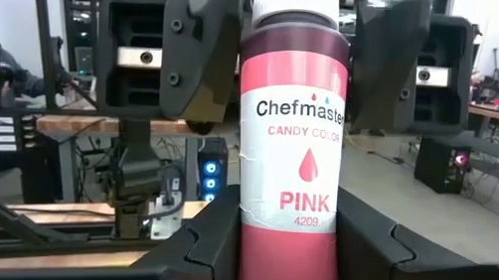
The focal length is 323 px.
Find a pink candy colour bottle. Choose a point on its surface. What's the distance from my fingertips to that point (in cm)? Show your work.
Where the fingertips would meet: at (286, 200), depth: about 10.9 cm
Pink candy colour bottle: at (299, 139), depth: about 8.1 cm
Forward = object depth - fingertip depth = 8.1 - 10.9 = -2.8 cm
Right of the fingertips: about 0.0 cm
Down from the fingertips: about -2.0 cm
Total distance = sqrt(forward^2 + right^2 + down^2) = sqrt((-2.8)^2 + 0.0^2 + (-2.0)^2) = 3.4 cm
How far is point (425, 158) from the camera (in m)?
3.305
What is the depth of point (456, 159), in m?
3.007
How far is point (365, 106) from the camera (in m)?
0.129
